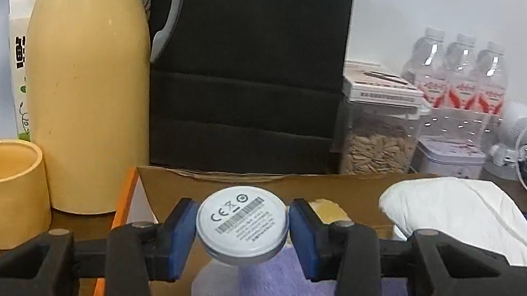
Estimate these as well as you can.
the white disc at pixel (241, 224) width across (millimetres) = 33
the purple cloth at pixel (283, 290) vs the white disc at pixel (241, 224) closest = white disc
